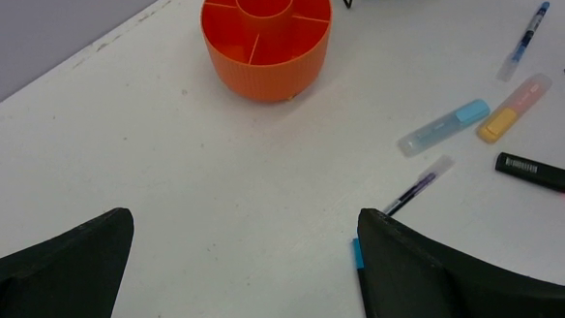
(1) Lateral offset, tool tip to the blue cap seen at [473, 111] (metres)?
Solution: Right: 0.263 m.
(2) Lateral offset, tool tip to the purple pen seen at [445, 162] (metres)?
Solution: Right: 0.227 m.
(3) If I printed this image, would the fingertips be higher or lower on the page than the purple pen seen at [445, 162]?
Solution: Lower.
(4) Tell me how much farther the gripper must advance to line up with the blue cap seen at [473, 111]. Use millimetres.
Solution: 259 mm.
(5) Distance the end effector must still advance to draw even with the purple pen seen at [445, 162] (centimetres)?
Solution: 20.9 cm.
